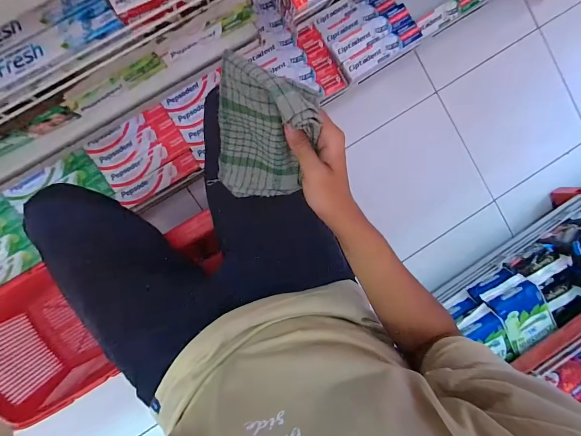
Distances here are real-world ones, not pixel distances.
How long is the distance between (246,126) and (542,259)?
0.826 meters

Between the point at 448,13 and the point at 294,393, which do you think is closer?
the point at 294,393

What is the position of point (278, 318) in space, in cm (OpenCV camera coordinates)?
(-1.4, 12.9, 42.2)

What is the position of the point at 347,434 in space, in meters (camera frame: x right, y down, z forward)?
(0.047, 0.173, 0.259)

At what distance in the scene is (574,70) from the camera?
1164 mm

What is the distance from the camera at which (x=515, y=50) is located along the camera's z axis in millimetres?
1054

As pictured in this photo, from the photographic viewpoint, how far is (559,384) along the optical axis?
1.946 feet

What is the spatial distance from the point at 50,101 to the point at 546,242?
41.74 inches

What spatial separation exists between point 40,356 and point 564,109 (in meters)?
1.702

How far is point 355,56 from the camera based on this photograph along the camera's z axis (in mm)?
765

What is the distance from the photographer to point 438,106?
1.032m

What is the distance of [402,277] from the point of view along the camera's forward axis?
14.65 inches

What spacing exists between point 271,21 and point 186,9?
0.433 m

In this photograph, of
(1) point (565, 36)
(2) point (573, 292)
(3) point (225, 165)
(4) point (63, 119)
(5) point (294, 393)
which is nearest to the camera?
(5) point (294, 393)

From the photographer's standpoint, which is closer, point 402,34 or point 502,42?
point 402,34

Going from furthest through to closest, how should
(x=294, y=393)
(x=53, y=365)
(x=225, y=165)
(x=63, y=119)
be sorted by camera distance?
(x=53, y=365) → (x=63, y=119) → (x=225, y=165) → (x=294, y=393)

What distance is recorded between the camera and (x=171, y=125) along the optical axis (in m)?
0.798

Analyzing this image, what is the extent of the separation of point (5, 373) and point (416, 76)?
1378 millimetres

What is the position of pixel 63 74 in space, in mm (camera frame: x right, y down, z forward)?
(-265, -169, 406)

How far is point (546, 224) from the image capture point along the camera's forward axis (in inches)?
34.87

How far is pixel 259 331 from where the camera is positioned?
411mm

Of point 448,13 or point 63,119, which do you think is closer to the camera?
point 63,119

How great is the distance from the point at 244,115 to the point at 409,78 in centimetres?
93.9
